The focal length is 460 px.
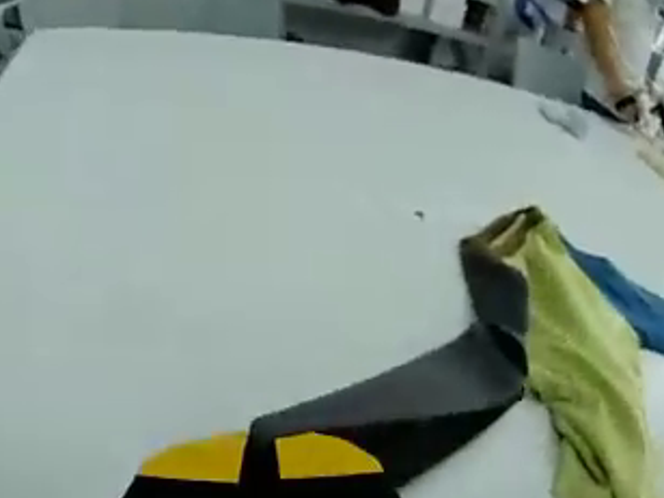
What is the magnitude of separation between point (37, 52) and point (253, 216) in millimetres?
516

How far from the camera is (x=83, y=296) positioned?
27.7 cm

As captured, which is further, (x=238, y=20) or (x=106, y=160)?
(x=238, y=20)

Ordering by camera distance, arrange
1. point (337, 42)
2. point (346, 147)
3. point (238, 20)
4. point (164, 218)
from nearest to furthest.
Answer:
point (164, 218) < point (346, 147) < point (238, 20) < point (337, 42)

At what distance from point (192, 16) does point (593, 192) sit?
1.021 m

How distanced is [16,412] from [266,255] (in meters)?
0.223

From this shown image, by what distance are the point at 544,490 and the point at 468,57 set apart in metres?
2.836

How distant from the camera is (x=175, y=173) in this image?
41.5 centimetres

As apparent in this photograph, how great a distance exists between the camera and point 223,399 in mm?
255

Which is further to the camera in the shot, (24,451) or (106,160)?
(106,160)

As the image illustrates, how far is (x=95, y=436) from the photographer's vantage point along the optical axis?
8.25 inches

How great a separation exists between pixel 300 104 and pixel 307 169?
7.31 inches

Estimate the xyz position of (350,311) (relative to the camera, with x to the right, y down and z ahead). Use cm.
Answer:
(1.4, 4.7, 34.4)

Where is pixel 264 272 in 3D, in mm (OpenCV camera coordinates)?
(-52, 18, 349)

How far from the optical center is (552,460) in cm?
28.1

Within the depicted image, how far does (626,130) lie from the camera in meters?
1.423

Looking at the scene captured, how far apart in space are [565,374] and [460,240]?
193 millimetres

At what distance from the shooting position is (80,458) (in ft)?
0.645

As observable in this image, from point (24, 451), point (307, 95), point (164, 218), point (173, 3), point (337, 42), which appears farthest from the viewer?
point (337, 42)

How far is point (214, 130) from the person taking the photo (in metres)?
0.504

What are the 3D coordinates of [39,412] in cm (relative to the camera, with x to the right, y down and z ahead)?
(-15.8, 9.5, 20.5)

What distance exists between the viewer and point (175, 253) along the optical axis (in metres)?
0.336

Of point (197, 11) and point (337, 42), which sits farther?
point (337, 42)
